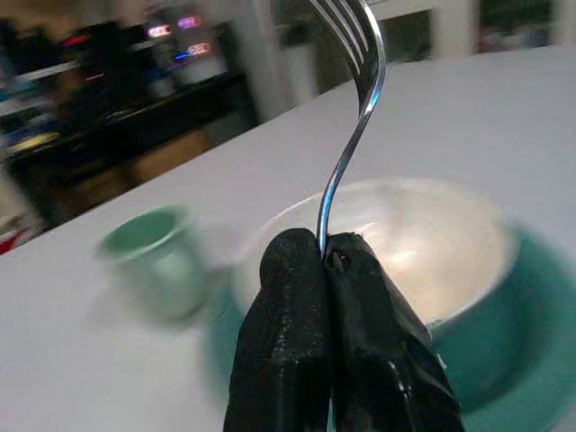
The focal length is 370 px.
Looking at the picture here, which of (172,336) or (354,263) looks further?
(172,336)

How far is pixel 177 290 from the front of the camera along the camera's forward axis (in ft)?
0.982

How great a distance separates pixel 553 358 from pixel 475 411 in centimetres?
4.8

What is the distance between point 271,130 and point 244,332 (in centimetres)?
77.6

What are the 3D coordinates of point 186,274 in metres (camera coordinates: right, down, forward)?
(-0.083, 0.046, 0.298)

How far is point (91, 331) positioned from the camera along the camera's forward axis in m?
0.336

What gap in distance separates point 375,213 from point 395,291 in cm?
21.4

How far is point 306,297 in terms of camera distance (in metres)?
0.067

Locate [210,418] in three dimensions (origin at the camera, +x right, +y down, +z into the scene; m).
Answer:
(-0.048, 0.123, 0.224)

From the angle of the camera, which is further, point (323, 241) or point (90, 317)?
point (90, 317)

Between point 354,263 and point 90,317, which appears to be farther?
point 90,317

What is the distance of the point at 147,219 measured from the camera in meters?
0.340

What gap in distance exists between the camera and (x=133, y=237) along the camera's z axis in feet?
1.084

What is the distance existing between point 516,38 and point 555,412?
124.2 centimetres

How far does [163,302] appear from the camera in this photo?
0.306 metres

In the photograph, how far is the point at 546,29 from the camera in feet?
3.380

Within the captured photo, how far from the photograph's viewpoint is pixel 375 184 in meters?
0.284

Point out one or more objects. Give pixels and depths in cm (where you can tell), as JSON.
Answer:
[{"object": "cup", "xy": [148, 256], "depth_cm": 27.9}, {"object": "silver fork", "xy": [368, 107]}]
